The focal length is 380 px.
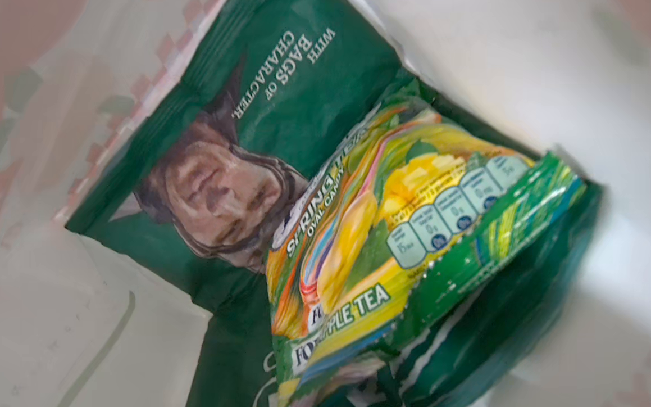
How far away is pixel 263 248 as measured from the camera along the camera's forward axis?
0.237m

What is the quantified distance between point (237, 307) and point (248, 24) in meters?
0.151

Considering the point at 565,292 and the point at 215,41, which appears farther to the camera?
the point at 215,41

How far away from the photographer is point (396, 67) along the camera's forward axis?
209 millimetres

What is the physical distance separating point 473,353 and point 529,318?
0.020 m

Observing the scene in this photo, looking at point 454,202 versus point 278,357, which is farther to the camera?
point 278,357

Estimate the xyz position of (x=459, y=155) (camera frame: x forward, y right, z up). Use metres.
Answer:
(0.134, 0.048, 0.015)

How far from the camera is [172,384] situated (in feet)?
0.661

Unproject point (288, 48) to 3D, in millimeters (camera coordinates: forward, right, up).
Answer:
(198, -18, 72)

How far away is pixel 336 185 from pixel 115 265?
142 millimetres

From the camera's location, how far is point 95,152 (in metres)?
0.205

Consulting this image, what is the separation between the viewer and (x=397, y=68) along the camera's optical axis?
21.0 cm

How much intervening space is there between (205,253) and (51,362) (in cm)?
8.8

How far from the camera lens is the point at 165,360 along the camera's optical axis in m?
0.209

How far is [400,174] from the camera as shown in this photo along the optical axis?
144 mm

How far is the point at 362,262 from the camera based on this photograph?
0.458 ft

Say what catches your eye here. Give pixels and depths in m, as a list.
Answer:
- dark green crisp bag [259,90]: 0.204 m
